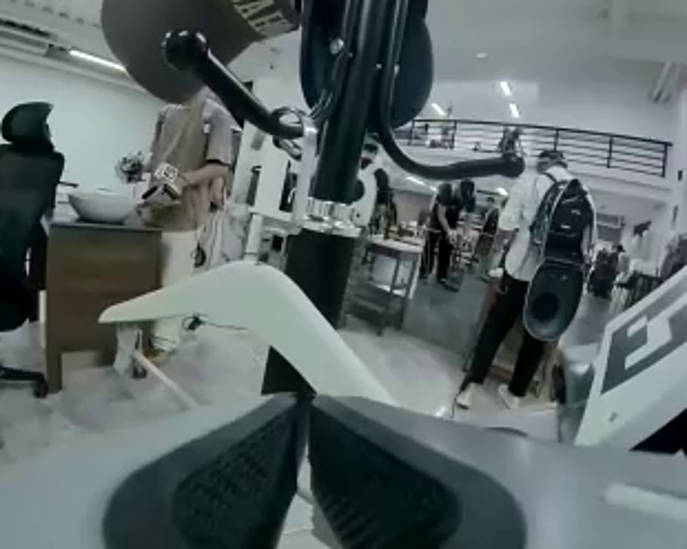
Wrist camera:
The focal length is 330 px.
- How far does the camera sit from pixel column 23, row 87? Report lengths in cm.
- about 296.9 cm
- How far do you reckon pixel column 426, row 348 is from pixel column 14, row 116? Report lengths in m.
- about 3.174 m
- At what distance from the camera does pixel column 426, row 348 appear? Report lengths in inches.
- about 116.3 in
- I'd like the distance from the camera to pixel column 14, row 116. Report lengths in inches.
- about 34.0 in
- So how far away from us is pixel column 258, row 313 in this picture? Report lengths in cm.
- about 18.9 cm
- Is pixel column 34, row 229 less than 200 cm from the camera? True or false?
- true
